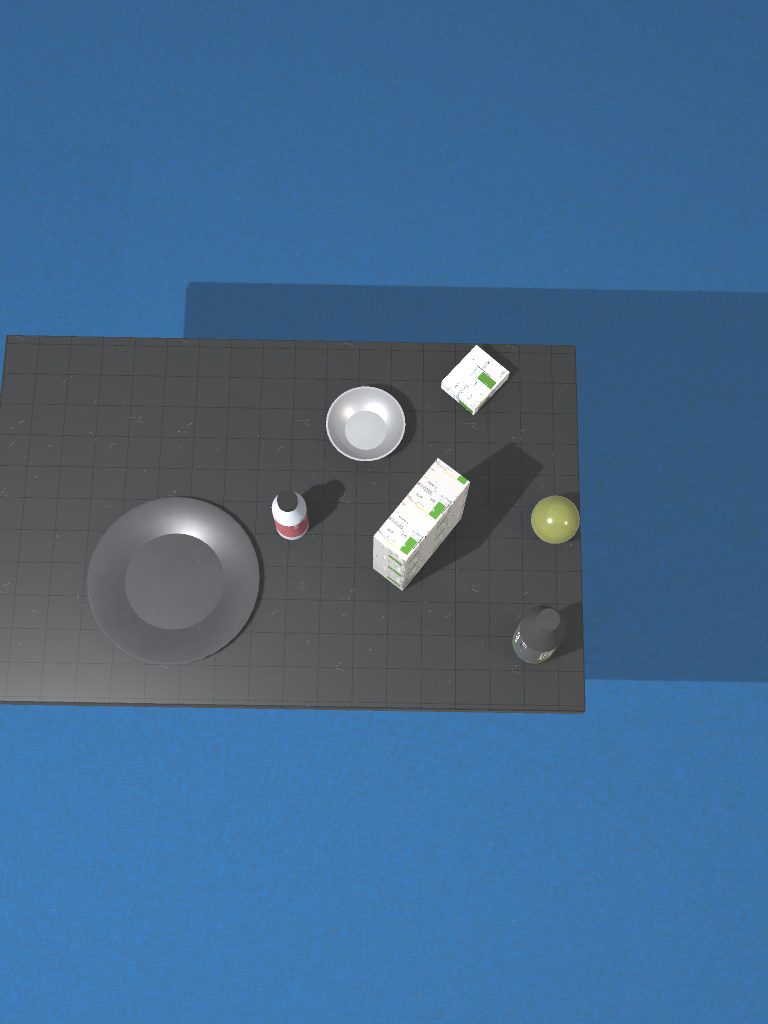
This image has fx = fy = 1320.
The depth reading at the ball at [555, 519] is 6.5 ft.
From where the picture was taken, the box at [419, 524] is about 6.1 ft away.
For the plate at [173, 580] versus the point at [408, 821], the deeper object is the point at [408, 821].
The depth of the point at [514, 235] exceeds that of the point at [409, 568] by 4.3 ft.
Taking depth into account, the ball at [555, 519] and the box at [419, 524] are 0.8 ft apart.
